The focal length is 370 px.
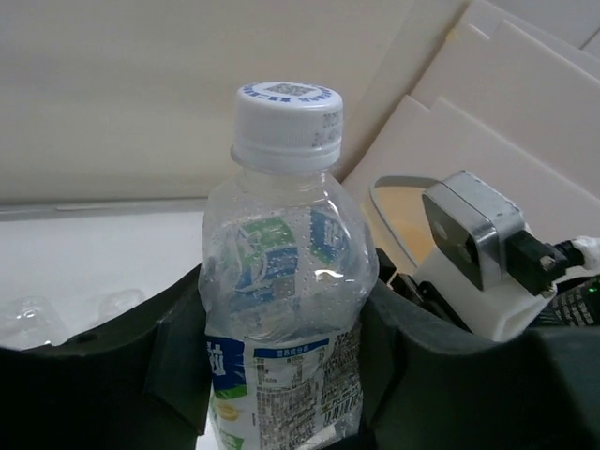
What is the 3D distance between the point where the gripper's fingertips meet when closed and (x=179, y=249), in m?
0.59

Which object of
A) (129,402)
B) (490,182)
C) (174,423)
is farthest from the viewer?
(490,182)

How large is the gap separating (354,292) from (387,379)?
3.1 cm

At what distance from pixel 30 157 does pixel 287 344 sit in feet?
2.17

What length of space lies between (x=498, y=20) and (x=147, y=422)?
87.7 cm

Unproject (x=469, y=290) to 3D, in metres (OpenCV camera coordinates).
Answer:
(0.089, 0.032, 0.196)

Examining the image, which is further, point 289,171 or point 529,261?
point 529,261

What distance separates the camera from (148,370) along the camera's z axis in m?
0.08

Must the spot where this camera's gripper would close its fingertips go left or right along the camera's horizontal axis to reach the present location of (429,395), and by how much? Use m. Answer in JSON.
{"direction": "right", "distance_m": 0.026}

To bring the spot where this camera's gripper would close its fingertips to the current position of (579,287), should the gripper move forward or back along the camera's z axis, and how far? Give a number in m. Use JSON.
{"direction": "forward", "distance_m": 0.039}

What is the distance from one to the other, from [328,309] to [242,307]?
0.084ft

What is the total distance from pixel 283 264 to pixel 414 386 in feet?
0.17

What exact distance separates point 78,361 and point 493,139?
2.672 ft

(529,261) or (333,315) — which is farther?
(529,261)

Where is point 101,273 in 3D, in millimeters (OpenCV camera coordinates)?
(-330, 70, 598)

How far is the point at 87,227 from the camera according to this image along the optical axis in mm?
642

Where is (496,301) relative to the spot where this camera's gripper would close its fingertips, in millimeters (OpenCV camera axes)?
(105, 20, 37)

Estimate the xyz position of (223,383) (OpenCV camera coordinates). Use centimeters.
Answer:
(-2.5, 4.9, 11.7)

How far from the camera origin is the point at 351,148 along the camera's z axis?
37.05 inches

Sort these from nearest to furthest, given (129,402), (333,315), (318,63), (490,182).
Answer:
(129,402) < (333,315) < (318,63) < (490,182)

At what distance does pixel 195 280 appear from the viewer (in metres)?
0.12

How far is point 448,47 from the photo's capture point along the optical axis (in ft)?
2.57

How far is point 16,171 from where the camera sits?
0.59 meters

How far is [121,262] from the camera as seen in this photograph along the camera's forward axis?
62.4 centimetres

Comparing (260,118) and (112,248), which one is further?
(112,248)

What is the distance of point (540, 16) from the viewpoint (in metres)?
0.86

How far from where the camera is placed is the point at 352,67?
735mm
